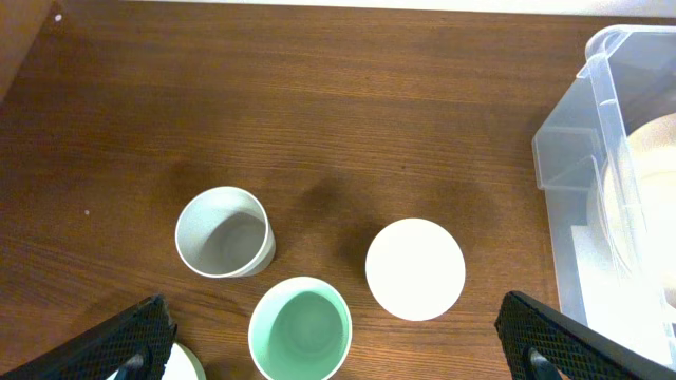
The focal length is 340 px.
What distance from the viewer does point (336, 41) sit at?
45.9 cm

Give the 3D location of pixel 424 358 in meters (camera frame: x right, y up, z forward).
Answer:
(0.080, -0.157, 0.321)

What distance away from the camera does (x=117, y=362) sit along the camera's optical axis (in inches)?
2.85

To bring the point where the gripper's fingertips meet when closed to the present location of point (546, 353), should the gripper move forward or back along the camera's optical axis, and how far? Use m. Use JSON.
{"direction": "back", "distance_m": 0.020}

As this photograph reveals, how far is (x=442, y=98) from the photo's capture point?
0.42 m

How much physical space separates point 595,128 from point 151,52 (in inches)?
20.52

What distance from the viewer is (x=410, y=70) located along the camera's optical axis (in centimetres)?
43.7

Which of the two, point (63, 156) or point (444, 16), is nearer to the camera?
point (63, 156)

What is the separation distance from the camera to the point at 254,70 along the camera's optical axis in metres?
0.45

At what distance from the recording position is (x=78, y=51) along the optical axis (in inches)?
18.75

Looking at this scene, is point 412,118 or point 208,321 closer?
point 208,321

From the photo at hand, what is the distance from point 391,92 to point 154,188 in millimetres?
305

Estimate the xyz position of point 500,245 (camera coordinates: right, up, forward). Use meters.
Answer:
(0.167, -0.056, 0.354)

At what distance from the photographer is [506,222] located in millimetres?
362

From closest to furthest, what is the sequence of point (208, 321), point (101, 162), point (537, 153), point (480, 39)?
point (208, 321) → point (537, 153) → point (101, 162) → point (480, 39)

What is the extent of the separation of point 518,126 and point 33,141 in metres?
0.60

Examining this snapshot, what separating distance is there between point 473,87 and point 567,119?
13.3 centimetres

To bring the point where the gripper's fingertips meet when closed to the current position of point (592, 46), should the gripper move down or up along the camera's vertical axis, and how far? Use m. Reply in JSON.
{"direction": "up", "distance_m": 0.152}

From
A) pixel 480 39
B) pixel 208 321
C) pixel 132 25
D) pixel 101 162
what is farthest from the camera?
pixel 132 25

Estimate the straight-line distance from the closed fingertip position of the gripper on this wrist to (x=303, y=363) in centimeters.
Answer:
24.5

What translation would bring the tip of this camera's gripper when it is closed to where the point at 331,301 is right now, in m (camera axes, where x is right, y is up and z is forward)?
(-0.006, -0.064, 0.208)

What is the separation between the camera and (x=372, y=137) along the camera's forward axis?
0.41m

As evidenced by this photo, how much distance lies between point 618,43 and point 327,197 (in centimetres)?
29.0

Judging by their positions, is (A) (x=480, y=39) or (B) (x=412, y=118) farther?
(A) (x=480, y=39)

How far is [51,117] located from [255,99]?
26.7cm

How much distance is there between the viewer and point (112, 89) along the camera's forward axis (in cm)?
45.0

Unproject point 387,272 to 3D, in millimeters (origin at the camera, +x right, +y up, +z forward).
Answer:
(37, -63, 266)
